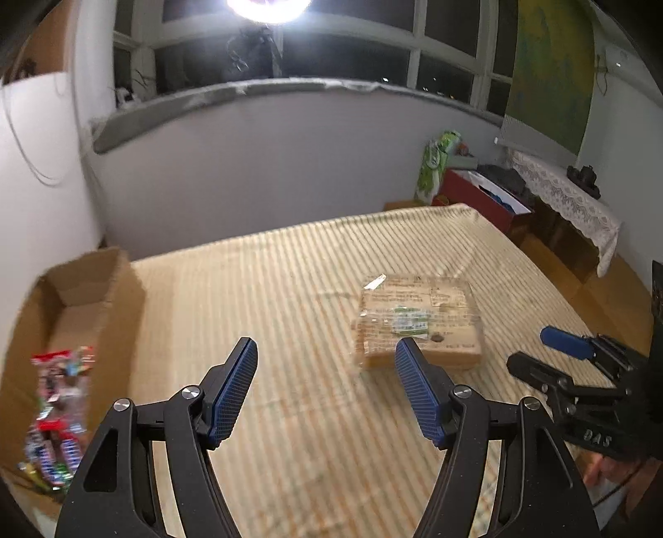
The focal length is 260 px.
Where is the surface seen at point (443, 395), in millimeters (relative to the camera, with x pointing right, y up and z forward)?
(38, -39, 70)

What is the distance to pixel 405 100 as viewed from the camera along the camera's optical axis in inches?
24.71

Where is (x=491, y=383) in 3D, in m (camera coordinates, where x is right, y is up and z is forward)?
(0.145, -0.095, 0.175)

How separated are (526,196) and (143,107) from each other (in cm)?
129.4

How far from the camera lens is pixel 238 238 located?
299 mm

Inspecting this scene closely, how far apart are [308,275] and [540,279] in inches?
12.85

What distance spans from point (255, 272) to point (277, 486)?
8.02 inches

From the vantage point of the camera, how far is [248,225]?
75.6cm

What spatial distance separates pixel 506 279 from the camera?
0.273 metres

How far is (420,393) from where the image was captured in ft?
0.250

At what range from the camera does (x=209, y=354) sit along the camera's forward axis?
19.1cm

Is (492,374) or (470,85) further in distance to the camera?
(470,85)

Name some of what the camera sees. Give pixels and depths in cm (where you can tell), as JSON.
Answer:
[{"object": "open cardboard box", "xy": [95, 302]}, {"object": "tan plastic-wrapped package", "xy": [419, 319], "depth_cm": 19.0}, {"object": "white wall panel", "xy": [33, 198]}, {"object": "lace-covered table", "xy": [568, 198]}]

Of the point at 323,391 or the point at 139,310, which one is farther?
the point at 139,310

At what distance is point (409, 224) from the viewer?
345mm

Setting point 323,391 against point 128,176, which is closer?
point 323,391

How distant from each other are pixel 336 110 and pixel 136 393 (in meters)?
0.735

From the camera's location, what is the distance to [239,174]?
2.073ft
